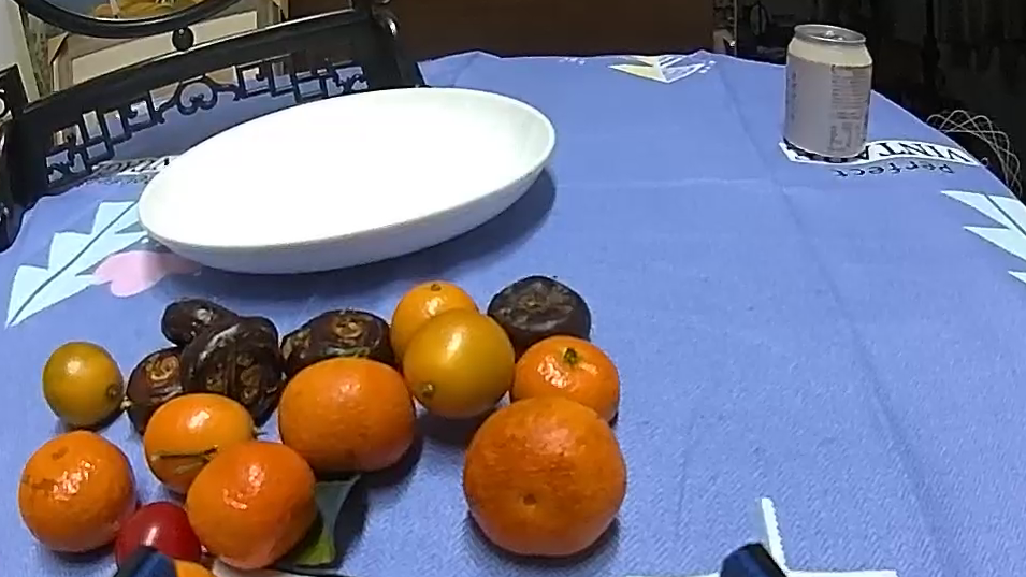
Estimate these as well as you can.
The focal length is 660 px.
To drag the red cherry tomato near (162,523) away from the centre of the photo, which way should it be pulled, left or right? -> Left.
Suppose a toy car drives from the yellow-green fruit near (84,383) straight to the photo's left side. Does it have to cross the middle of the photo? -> No.
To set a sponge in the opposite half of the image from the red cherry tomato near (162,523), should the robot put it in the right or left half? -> Right.
